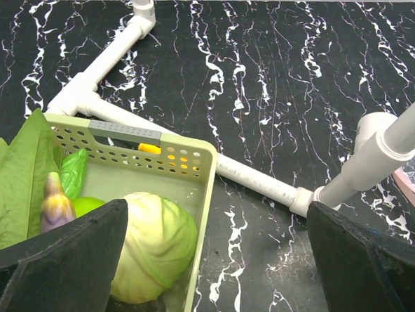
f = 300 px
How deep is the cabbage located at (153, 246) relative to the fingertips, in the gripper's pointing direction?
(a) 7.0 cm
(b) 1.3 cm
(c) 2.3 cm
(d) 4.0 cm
c
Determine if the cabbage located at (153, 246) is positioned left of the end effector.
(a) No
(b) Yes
b
